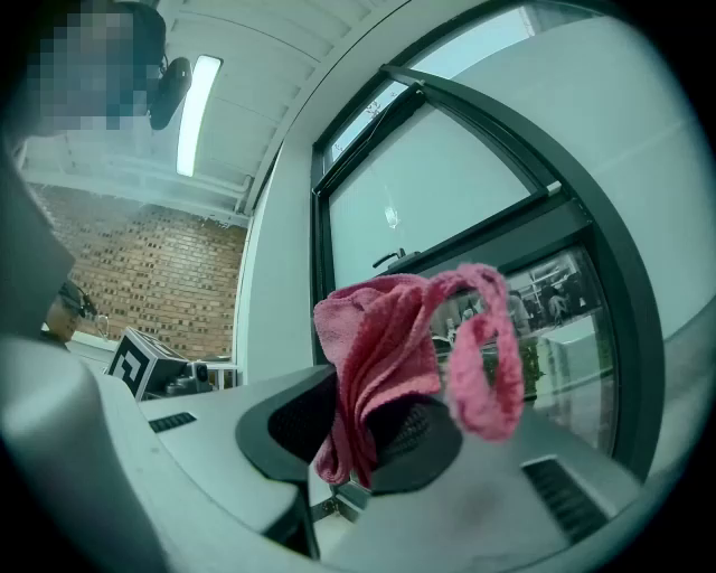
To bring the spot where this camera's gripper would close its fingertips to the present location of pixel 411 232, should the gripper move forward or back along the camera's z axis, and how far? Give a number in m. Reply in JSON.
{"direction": "forward", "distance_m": 0.470}

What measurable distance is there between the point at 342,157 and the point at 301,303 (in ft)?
2.845

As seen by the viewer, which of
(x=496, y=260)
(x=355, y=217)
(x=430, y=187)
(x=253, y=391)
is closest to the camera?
(x=253, y=391)

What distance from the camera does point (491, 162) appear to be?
0.368 metres

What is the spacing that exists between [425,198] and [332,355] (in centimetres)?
62.8

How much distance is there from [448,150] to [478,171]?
0.567 feet

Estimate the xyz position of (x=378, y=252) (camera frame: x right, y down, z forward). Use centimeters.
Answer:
(9.5, -13.6, 68.0)

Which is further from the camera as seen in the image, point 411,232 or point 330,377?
point 411,232

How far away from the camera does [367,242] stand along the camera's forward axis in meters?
0.740

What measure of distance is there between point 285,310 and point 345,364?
2.374 ft

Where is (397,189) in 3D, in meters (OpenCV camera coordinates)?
(0.179, -0.408, 0.651)

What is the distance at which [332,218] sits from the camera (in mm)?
999

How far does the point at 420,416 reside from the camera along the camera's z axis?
0.211ft

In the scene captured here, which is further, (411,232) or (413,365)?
(411,232)

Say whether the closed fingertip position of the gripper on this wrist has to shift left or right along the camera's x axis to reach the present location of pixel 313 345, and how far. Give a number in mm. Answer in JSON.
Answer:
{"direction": "left", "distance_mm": 186}

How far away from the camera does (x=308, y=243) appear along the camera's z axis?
3.120 feet

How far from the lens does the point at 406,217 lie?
0.600 m

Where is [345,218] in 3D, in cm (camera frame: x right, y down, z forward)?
(-5.8, -37.3, 90.4)

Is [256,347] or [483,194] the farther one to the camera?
[256,347]

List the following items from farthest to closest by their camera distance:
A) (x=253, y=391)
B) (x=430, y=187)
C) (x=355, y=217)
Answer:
(x=355, y=217)
(x=430, y=187)
(x=253, y=391)

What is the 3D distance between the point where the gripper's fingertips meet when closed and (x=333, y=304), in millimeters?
43

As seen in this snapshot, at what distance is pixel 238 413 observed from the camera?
0.045m

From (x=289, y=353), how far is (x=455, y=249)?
73.0cm

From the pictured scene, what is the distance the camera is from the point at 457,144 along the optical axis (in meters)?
0.457

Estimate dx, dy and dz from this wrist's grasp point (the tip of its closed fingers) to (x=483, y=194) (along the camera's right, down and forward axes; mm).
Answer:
(386, -323, 286)

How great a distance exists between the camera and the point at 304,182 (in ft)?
3.695

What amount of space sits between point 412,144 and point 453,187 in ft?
1.160
